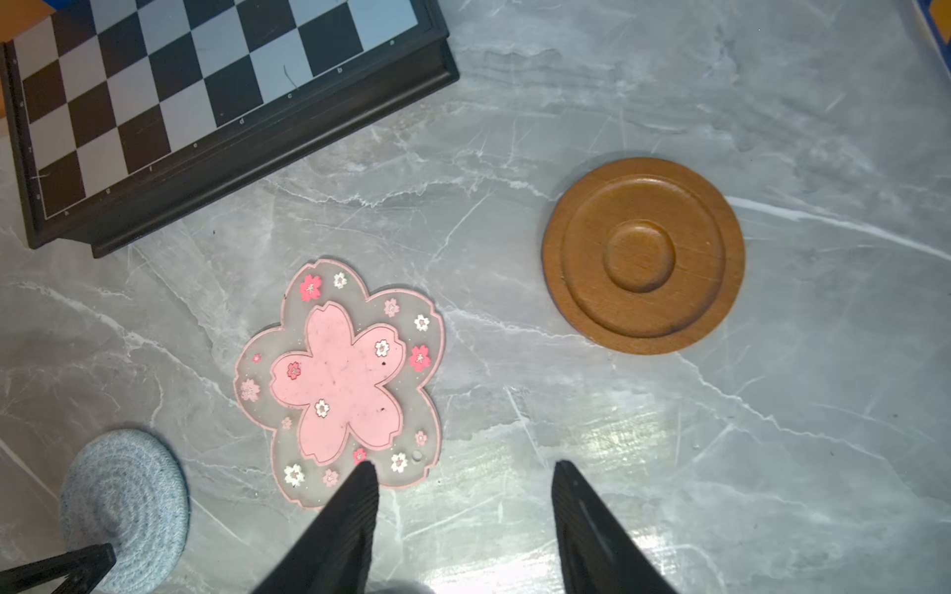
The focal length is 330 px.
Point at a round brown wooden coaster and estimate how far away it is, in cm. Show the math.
Position in the image: (642, 250)
Edges: (608, 346), (680, 165)
Apparent span = √((680 - 608)² + (346 - 165)²) = 195 px
Physical span ≈ 10.8 cm
Depth = focal length · physical span / apparent span = 330 · 10.8 / 195 = 18.3 cm
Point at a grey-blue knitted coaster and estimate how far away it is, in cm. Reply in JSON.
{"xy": [124, 500], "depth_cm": 23.9}
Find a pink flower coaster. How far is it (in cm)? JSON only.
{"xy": [332, 374], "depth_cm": 22.6}
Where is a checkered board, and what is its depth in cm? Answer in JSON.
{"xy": [140, 75], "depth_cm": 22.9}
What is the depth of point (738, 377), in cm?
19.1
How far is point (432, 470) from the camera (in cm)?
21.2
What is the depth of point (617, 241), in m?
0.202
